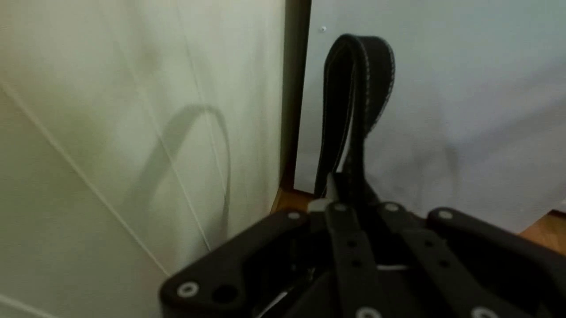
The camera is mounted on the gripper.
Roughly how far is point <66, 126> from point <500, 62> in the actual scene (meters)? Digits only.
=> 0.699
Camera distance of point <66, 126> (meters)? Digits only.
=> 0.206
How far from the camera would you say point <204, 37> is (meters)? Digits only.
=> 0.361
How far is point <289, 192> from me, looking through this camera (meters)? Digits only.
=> 1.198
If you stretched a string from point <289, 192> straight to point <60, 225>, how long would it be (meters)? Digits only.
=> 0.996
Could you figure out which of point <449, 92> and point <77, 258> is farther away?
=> point <449, 92>
